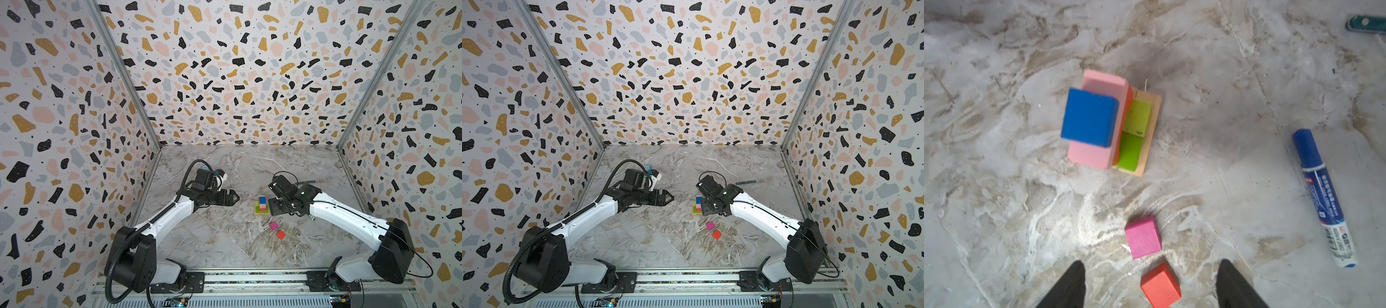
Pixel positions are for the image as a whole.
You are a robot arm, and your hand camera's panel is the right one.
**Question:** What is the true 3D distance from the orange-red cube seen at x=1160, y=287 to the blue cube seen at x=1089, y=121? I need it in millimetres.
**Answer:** Best guess: 169 millimetres.

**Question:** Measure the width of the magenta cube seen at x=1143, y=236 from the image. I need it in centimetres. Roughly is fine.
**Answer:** Just about 3 centimetres.

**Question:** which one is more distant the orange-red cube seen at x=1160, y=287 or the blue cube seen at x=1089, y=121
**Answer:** Probably the orange-red cube.

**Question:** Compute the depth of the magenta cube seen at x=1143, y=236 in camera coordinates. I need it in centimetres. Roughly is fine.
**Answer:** Depth: 21 centimetres.

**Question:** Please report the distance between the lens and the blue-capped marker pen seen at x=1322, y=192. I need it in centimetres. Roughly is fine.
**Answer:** About 20 centimetres from the camera.

